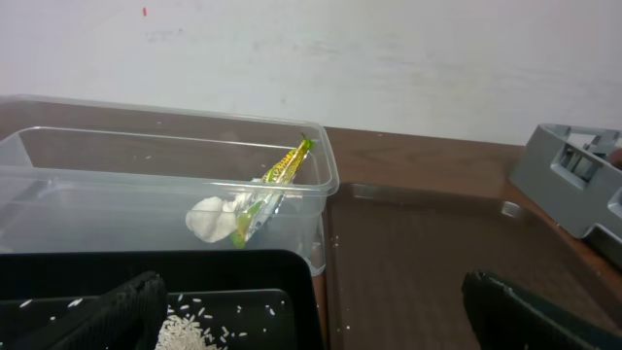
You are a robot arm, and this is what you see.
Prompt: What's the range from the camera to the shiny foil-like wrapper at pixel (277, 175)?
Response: approximately 332 mm

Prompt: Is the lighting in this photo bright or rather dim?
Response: Rather dim

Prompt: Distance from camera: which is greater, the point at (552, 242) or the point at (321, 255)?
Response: the point at (552, 242)

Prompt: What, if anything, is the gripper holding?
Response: The gripper does not appear to be holding anything.

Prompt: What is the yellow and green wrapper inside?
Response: A clear plastic bin

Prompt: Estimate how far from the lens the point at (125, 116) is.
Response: approximately 333 mm

